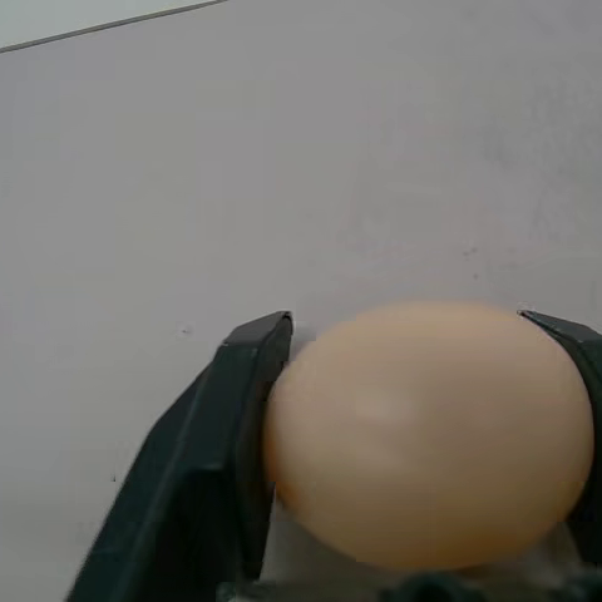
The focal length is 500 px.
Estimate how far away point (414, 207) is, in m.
0.123
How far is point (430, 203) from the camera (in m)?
0.123
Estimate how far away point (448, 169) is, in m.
0.129
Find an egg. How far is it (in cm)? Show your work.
Pixel: (429, 427)
Edge pixels: (265, 435), (592, 435)
Span in the image = 592 - 265 = 327 px
Physical span ≈ 4.5 cm
Distance from the camera = focal length · physical span / span in the image = 500 · 4.5 / 327 = 6.9 cm
